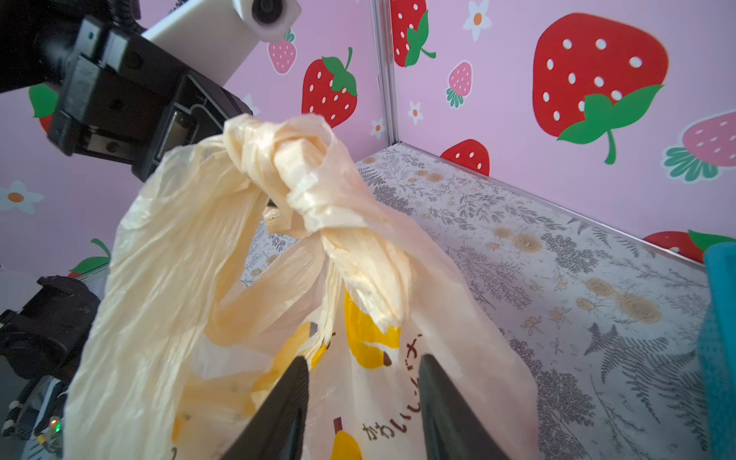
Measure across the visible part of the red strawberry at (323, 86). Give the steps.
Actual size ≈ 15.3 cm
Edge pixels: (303, 85), (356, 88)
Apparent size = √((356 − 303)² + (88 − 85)²) = 53 px
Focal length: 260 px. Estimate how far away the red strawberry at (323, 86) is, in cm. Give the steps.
Distance = focal length × actual size ÷ apparent size = 260 × 15.3 ÷ 53 = 75.1 cm
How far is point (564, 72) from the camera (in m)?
0.421
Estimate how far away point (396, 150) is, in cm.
77.7
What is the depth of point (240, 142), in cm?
9.5
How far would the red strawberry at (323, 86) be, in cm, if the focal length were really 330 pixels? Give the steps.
Distance = focal length × actual size ÷ apparent size = 330 × 15.3 ÷ 53 = 95.3 cm
